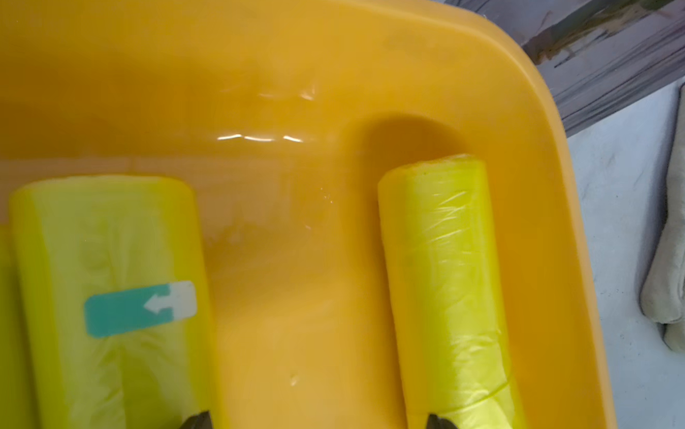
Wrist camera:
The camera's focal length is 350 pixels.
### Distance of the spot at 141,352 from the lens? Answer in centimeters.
8.7 centimeters.

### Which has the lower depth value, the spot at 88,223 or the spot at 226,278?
The spot at 88,223.

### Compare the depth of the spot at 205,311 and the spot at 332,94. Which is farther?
The spot at 332,94.

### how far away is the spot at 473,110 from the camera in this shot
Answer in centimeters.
16.2 centimeters.

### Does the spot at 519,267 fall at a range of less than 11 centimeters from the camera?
No.

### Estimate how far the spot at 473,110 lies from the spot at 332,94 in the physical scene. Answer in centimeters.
6.5 centimeters.

